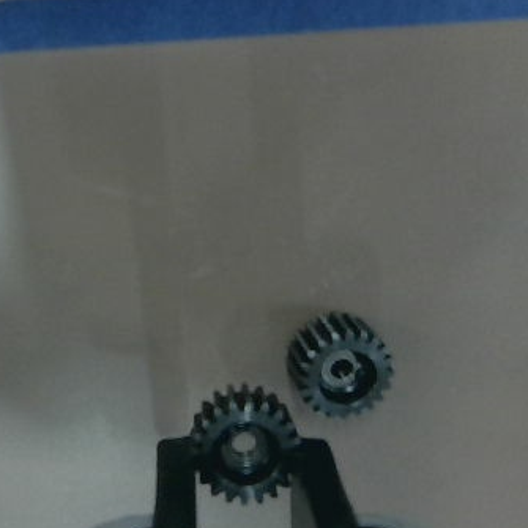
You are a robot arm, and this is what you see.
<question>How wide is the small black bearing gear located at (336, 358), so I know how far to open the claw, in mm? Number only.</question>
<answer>20</answer>
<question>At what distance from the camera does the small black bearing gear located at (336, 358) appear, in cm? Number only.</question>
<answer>15.6</answer>
